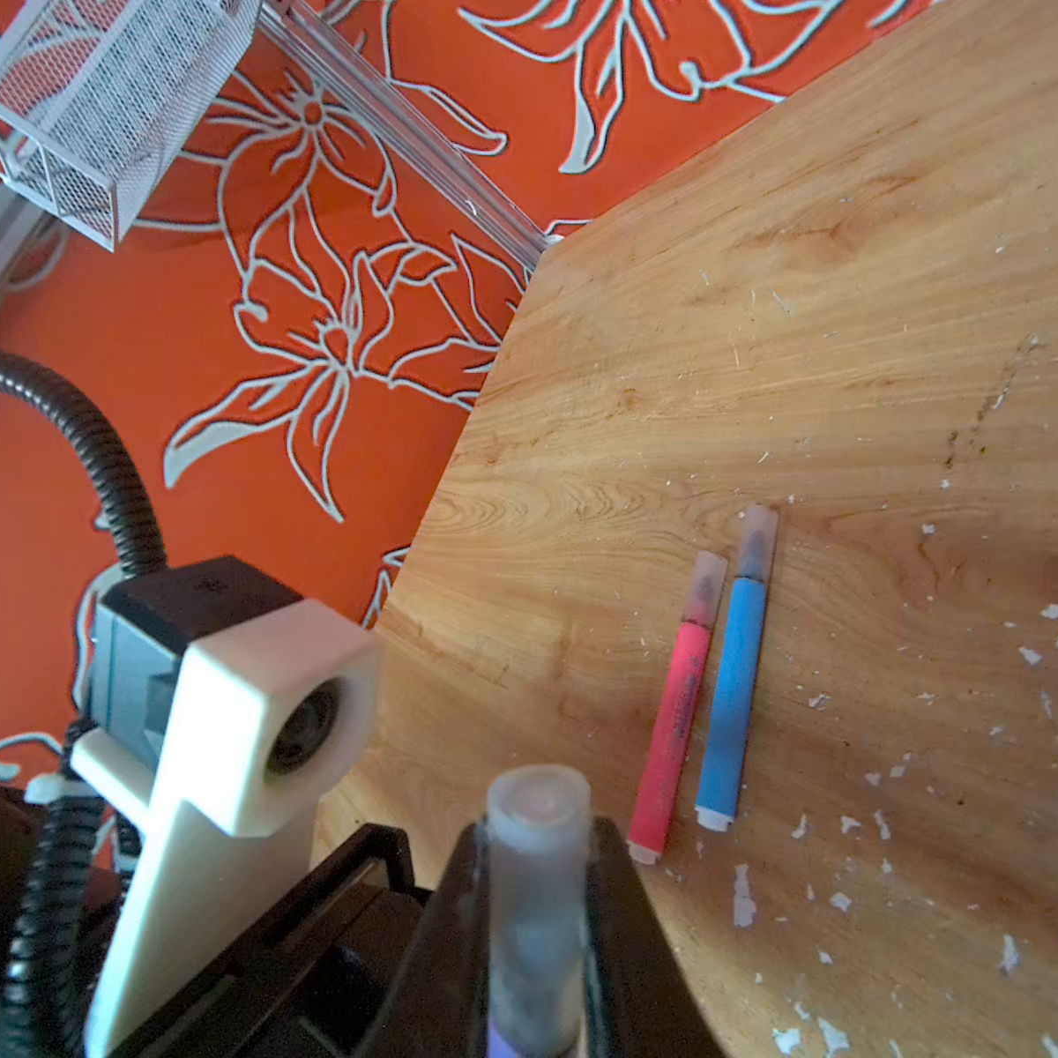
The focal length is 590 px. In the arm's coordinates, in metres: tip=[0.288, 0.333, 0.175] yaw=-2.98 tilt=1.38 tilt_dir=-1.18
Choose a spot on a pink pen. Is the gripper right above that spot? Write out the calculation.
Pink pen: at (660, 777)
Going straight down, the gripper lands at: (968, 981)
Error right in the image ≈ -0.086 m
Error up in the image ≈ 0.079 m
Image right, in the arm's axes = (cos(yaw), sin(yaw)) = (cos(-2.98), sin(-2.98)) = (-0.987, -0.161)
Image up, in the arm's axes = (-sin(yaw), cos(yaw)) = (0.161, -0.987)
Move = error right × image right + error up × image up = -0.086 × (-0.987, -0.161) + 0.079 × (0.161, -0.987) = (0.098, -0.064) m
Target = tip + move = (0.288, 0.333) + (0.098, -0.064) = (0.386, 0.269) m
Length of the move = √(0.098² + (-0.064)²) = 0.117 m
Lined up (within 0.02 m)? 0.117 ≥ 0.02, so no
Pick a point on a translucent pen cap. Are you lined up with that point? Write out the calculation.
Translucent pen cap: at (761, 519)
Going straight down, the gripper lands at: (968, 981)
Error right in the image ≈ -0.003 m
Error up in the image ≈ 0.166 m
Image right, in the arm's axes = (cos(yaw), sin(yaw)) = (cos(-2.98), sin(-2.98)) = (-0.987, -0.161)
Image up, in the arm's axes = (-sin(yaw), cos(yaw)) = (0.161, -0.987)
Move = error right × image right + error up × image up = -0.003 × (-0.987, -0.161) + 0.166 × (0.161, -0.987) = (0.030, -0.163) m
Target = tip + move = (0.288, 0.333) + (0.030, -0.163) = (0.318, 0.170) m
Length of the move = √(0.030² + (-0.163)²) = 0.166 m
Lined up (within 0.02 m)? 0.166 ≥ 0.02, so no
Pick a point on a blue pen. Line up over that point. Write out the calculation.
Blue pen: at (737, 674)
Going straight down, the gripper lands at: (968, 981)
Error right in the image ≈ -0.037 m
Error up in the image ≈ 0.103 m
Image right, in the arm's axes = (cos(yaw), sin(yaw)) = (cos(-2.98), sin(-2.98)) = (-0.987, -0.161)
Image up, in the arm's axes = (-sin(yaw), cos(yaw)) = (0.161, -0.987)
Move = error right × image right + error up × image up = -0.037 × (-0.987, -0.161) + 0.103 × (0.161, -0.987) = (0.053, -0.096) m
Target = tip + move = (0.288, 0.333) + (0.053, -0.096) = (0.341, 0.237) m
Length of the move = √(0.053² + (-0.096)²) = 0.110 m
Lined up to begin with (within 0.02 m)? 0.110 ≥ 0.02, so no
